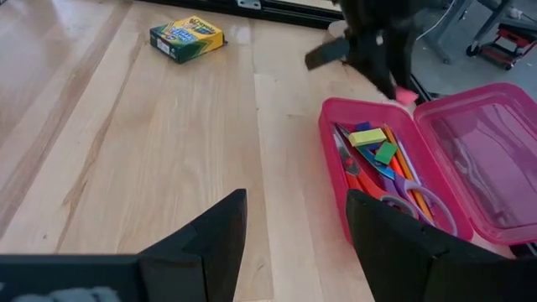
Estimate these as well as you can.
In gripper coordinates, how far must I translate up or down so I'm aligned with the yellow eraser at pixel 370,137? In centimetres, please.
down 5.6 cm
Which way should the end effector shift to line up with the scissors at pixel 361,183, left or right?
right
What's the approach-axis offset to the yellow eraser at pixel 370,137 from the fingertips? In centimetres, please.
~26.5 cm
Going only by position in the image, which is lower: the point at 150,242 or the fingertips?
the point at 150,242
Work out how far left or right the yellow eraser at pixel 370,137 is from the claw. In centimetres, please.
right 12.9 cm
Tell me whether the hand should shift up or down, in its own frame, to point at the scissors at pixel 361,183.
down
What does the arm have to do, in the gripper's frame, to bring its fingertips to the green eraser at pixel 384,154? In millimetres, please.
right 143 mm / down 74 mm / forward 244 mm
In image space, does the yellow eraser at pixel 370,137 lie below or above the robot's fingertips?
above
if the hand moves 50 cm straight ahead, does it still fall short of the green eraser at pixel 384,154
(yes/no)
no
